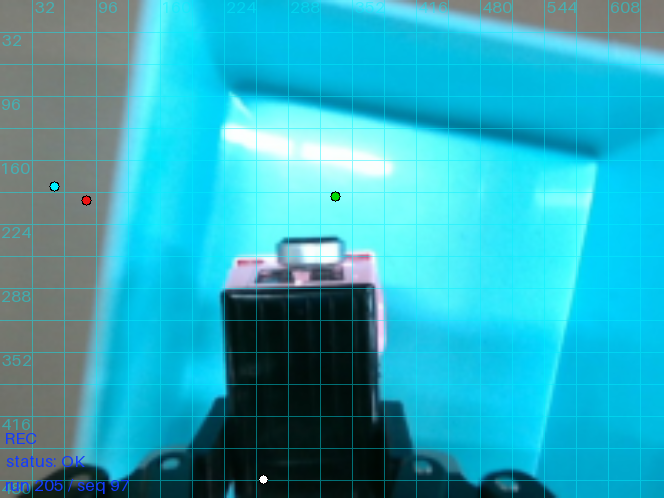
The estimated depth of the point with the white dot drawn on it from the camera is 137 millimeters.
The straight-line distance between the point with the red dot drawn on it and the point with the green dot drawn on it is 141 millimeters.
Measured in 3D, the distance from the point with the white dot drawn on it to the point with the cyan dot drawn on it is 218 millimeters.
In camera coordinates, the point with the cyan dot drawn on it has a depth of 271 millimeters.
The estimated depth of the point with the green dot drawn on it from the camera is 270 millimeters.
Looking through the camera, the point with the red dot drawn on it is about 272 millimeters away.
